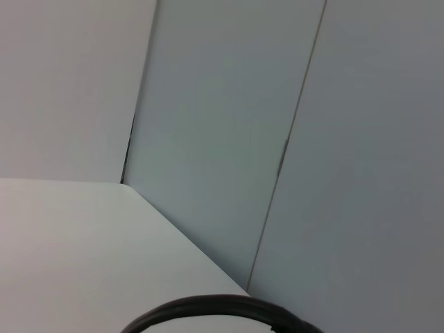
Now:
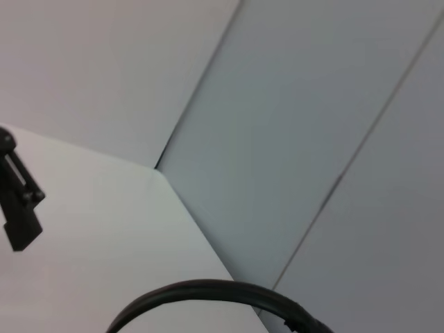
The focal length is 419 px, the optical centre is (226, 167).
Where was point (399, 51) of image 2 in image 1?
[310, 11]
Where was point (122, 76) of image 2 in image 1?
[64, 101]
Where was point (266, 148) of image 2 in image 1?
[216, 134]
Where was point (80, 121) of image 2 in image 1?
[33, 154]
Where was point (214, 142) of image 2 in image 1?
[169, 142]
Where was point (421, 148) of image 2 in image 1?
[348, 95]
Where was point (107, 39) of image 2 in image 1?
[39, 68]
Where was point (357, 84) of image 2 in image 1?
[281, 52]
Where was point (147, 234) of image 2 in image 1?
[123, 243]
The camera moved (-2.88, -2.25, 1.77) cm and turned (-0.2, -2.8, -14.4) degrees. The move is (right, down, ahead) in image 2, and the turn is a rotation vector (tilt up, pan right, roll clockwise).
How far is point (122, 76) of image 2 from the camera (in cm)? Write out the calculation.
In image 1: (64, 101)
Lens distortion: small
With the camera's turn undone = (64, 101) rotated by (0.2, 2.8, 14.4) degrees = (108, 66)
Disparity in x = 108 - 122 = -14 px
Pixels from centre = 108 - 226 = -118 px
Depth = (focal length × move right - pixels from centre × move ahead) / disparity = (419 × (-2.88) - (-118) × 1.77) / (-14) = (-1206.72 - (-208.86)) / (-14) = -997.86 / (-14) = 71.3 cm
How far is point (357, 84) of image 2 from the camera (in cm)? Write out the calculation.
In image 1: (281, 52)
Lens distortion: small
With the camera's turn undone = (281, 52) rotated by (0.2, 2.8, 14.4) degrees = (329, 69)
Disparity in x = 329 - 357 = -28 px
Pixels from centre = 329 - 226 = 103 px
Depth = (focal length × move right - pixels from centre × move ahead) / disparity = (419 × (-2.88) - 103 × 1.77) / (-28) = (-1206.72 - 182.31) / (-28) = -1389.03 / (-28) = 49.6 cm
